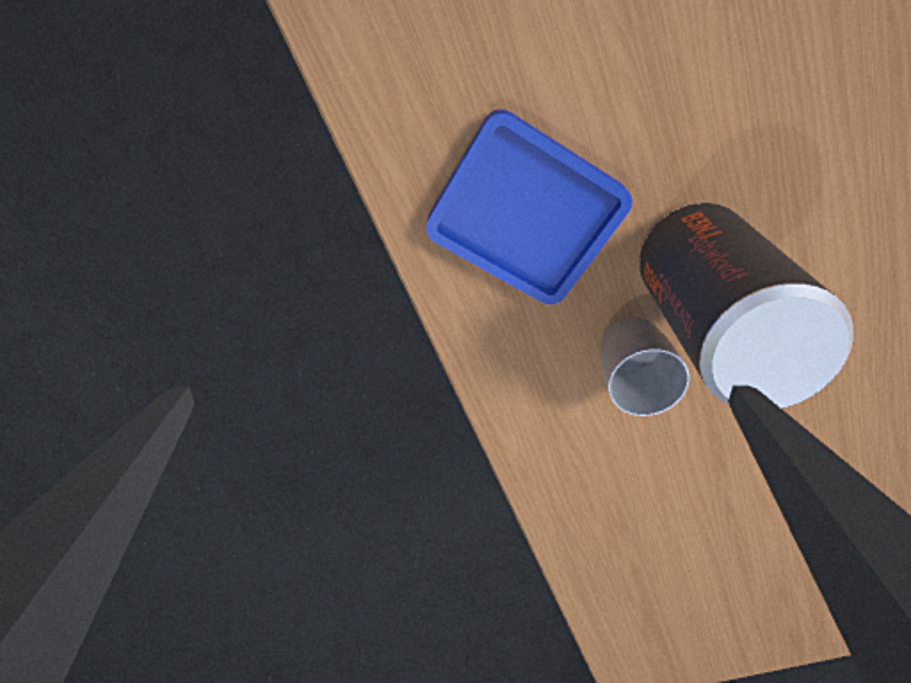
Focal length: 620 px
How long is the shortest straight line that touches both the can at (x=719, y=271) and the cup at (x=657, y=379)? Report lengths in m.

approximately 0.013 metres

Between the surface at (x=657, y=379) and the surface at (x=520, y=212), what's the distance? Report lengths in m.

approximately 0.142 metres

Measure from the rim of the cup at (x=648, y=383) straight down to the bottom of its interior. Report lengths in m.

approximately 0.045 metres

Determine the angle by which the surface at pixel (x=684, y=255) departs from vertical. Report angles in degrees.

approximately 0 deg

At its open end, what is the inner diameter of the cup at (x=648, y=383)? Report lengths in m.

approximately 0.045 metres

